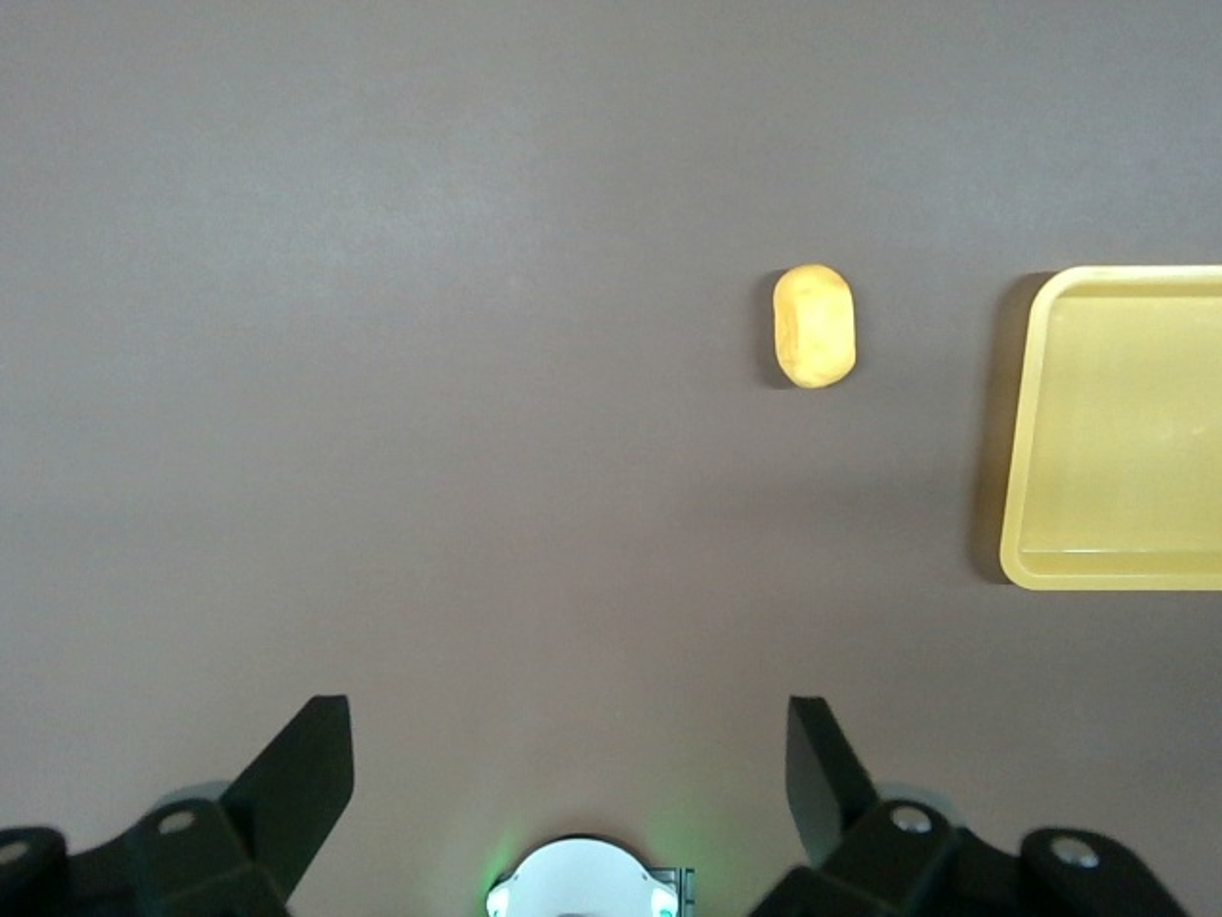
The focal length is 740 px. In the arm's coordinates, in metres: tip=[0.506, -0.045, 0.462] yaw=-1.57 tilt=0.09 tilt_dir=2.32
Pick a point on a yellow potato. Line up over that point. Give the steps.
Yellow potato: pixel (812, 297)
Spot straight below the gripper: (642, 457)
Gap right in the picture ≈ 0.127 m
Gap up in the picture ≈ 0.123 m
Picture right, in the arm's axes = (cos(yaw), sin(yaw)) = (cos(-1.57), sin(-1.57)) = (0.001, -1.000)
Picture up, in the arm's axes = (-sin(yaw), cos(yaw)) = (1.000, 0.001)
Move = gap right × picture right + gap up × picture up = 0.127 × (0.001, -1.000) + 0.123 × (1.000, 0.001) = (0.123, -0.127) m
Target = tip + move = (0.506, -0.045) + (0.123, -0.127) = (0.629, -0.172) m
Length of the move = √(0.123² + (-0.127)²) = 0.177 m
Lined up before the move (within 0.02 m)? 0.177 ≥ 0.02, so no
